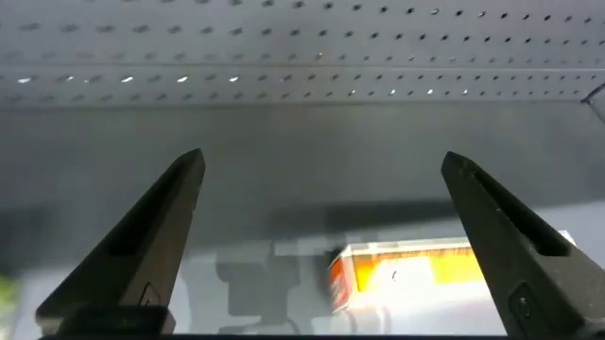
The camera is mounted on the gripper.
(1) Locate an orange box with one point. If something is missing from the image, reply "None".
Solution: (406,274)
